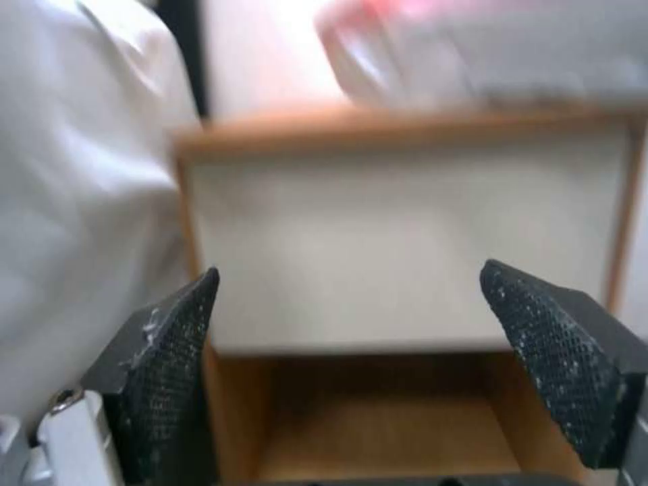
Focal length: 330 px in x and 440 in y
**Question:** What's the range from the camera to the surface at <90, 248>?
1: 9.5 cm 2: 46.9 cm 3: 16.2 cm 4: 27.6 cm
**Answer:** 4

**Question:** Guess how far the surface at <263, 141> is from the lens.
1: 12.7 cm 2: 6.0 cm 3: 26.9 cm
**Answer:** 3

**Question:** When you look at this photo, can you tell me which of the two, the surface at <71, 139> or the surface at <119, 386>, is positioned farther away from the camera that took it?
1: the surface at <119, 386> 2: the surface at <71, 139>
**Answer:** 2

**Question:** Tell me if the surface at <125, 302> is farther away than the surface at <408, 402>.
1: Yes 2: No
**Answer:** 2

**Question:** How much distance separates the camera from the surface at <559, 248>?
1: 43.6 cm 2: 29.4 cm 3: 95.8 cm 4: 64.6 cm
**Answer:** 2

